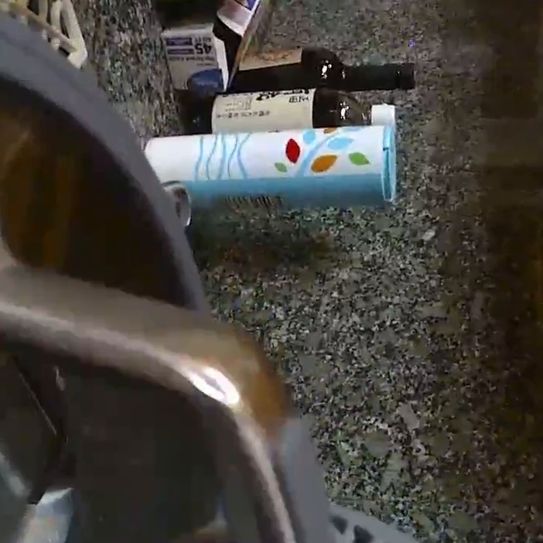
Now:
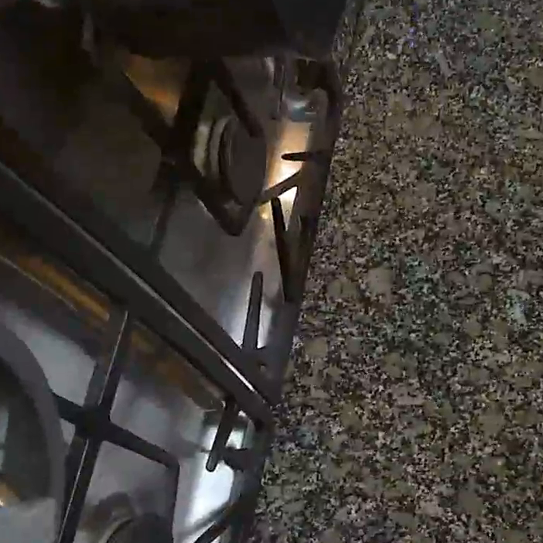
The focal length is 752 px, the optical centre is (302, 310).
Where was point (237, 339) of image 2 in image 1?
out of view
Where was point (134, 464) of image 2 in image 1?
out of view
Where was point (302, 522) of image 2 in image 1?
out of view
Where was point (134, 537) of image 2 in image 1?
out of view
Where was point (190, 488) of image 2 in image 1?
out of view
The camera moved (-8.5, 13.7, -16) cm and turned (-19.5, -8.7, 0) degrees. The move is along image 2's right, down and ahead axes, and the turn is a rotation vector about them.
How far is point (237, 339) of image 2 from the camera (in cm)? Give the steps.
Match in image 1: out of view, so can't triangulate
Depth by eye: about 53.4 cm
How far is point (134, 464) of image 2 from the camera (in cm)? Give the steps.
Match in image 1: out of view, so can't triangulate
Depth by eye: about 42.0 cm
